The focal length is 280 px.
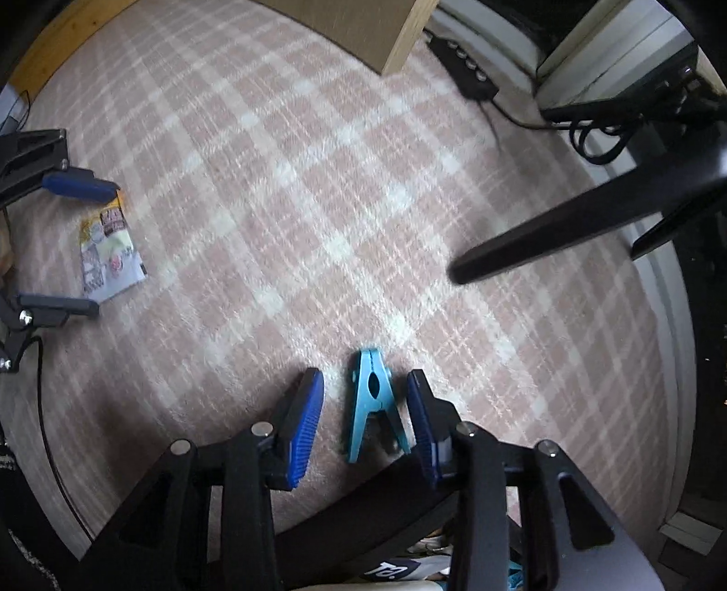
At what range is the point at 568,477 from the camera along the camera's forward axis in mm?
51

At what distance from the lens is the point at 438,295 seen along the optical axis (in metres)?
0.139

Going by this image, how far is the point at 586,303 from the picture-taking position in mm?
148

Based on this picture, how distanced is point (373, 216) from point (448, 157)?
0.061m

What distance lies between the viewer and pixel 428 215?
141 mm

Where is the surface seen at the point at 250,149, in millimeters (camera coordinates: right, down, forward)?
(-64, -83, 135)

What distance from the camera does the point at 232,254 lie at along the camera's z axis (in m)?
0.131

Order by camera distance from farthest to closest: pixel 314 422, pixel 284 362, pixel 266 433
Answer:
pixel 284 362
pixel 314 422
pixel 266 433

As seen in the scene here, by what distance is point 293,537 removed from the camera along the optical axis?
4.45 inches

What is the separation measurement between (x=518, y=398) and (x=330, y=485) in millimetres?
117

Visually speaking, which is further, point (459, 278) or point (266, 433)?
point (459, 278)

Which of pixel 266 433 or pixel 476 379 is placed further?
pixel 476 379

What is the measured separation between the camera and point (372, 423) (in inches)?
5.12

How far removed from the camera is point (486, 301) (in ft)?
0.462

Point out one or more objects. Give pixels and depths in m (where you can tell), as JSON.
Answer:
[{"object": "leg", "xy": [569, 227]}, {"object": "black power strip", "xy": [464, 67]}, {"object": "light blue clothes peg", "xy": [375, 401], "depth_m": 0.124}]

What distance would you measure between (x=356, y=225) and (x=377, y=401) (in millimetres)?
86

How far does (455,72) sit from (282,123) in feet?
0.434

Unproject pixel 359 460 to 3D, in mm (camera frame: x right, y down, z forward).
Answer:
(-2, 86, 128)
